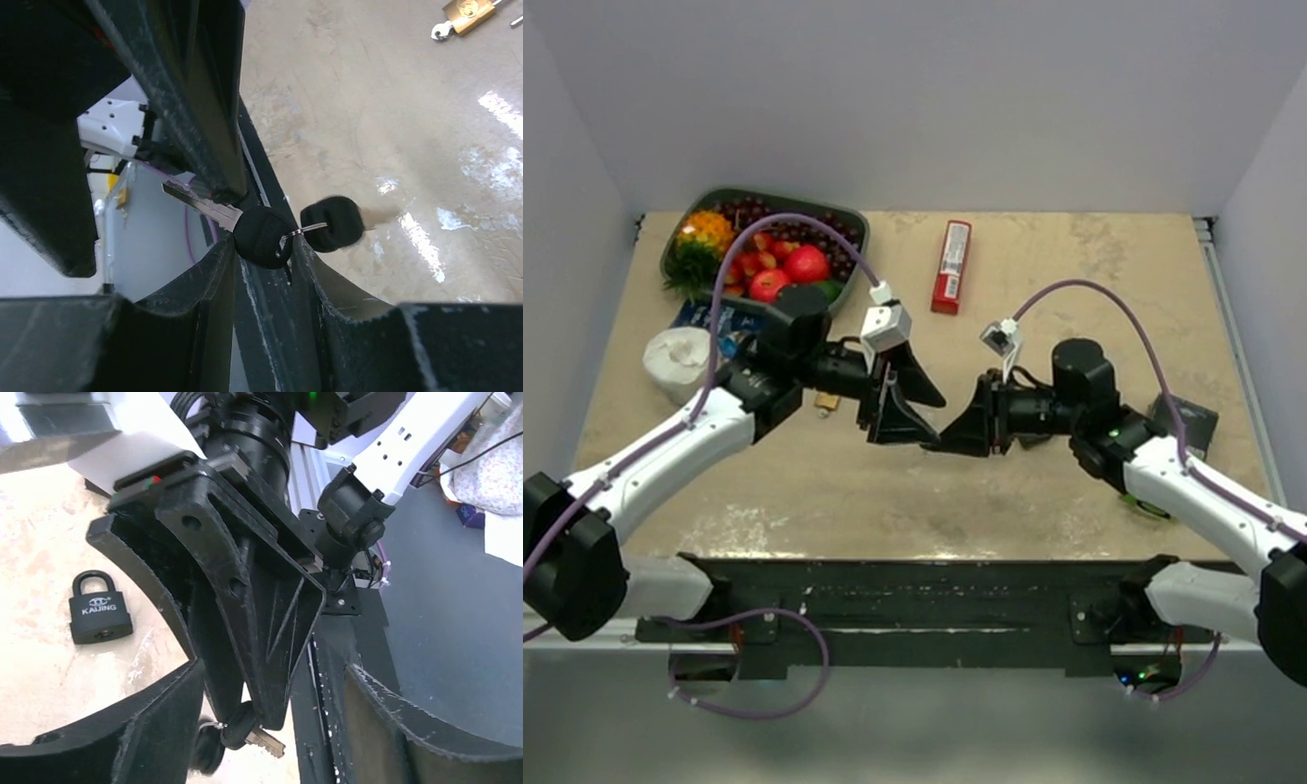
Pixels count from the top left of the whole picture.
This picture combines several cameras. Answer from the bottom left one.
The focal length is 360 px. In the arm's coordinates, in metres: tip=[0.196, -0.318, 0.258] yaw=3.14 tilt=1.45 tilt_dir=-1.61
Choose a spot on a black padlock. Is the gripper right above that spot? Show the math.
Black padlock: at (100, 610)
Spot straight below the gripper: (256, 697)
Offset right in the picture ~ -0.133 m
Offset up in the picture ~ 0.147 m
Picture right, in the arm's axes = (cos(yaw), sin(yaw)) = (cos(3.14), sin(3.14)) = (-1.000, 0.002)
Picture up, in the arm's axes = (-sin(yaw), cos(yaw)) = (-0.002, -1.000)
Move = offset right * picture right + offset up * picture up = -0.133 * (-1.000, 0.002) + 0.147 * (-0.002, -1.000) = (0.133, -0.147) m
New position = tip + move = (0.196, -0.318) + (0.133, -0.147) = (0.329, -0.465) m
Distance to move = sqrt(0.133**2 + (-0.147)**2) = 0.198 m
Lined up (within 0.02 m)? 0.198 >= 0.02, so no
